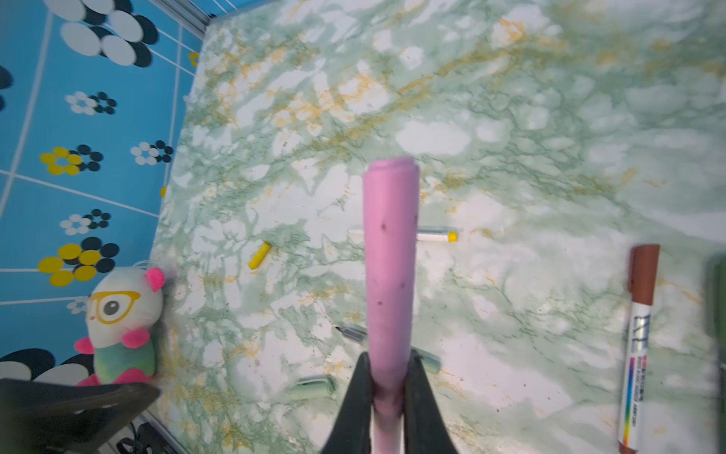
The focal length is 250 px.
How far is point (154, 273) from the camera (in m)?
0.429
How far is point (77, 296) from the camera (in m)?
0.477
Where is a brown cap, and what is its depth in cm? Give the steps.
Position in the image: (644, 254)
Edge pixels: (638, 302), (646, 245)
Apparent size = sqrt((646 - 638)**2 + (302 - 245)**2) = 58 px
True size ~ 4.0 cm
Depth = focal length * true size / apparent size = 250 * 4.0 / 58 = 17.2 cm
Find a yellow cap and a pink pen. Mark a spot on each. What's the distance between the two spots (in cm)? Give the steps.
Yellow cap: at (266, 246), depth ~ 35.9 cm
Pink pen: at (391, 175), depth ~ 5.3 cm
Offset across the image ~ 16.6 cm
Depth offset = 35.9 - 5.3 = 30.6 cm
Straight-line distance = sqrt(offset across the image**2 + depth offset**2) = sqrt(16.6**2 + 30.6**2) = 34.8 cm
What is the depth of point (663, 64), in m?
0.208
